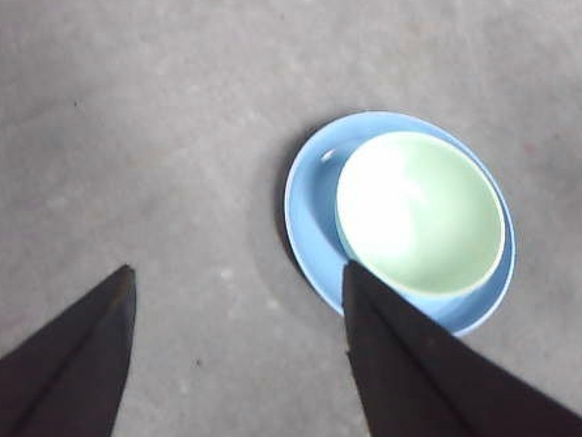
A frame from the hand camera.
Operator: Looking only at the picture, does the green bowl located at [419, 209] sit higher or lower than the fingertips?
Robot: Higher
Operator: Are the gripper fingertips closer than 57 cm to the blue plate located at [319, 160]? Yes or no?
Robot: Yes
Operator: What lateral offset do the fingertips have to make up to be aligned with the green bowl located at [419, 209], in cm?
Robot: 15.6 cm right
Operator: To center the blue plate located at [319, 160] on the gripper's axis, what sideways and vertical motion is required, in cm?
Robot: 6.8 cm right; 12.9 cm down
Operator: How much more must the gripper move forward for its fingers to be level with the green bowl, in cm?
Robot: 36.5 cm
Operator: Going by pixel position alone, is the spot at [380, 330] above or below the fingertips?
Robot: Below
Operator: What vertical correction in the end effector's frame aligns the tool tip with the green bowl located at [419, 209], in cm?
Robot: 17.2 cm down
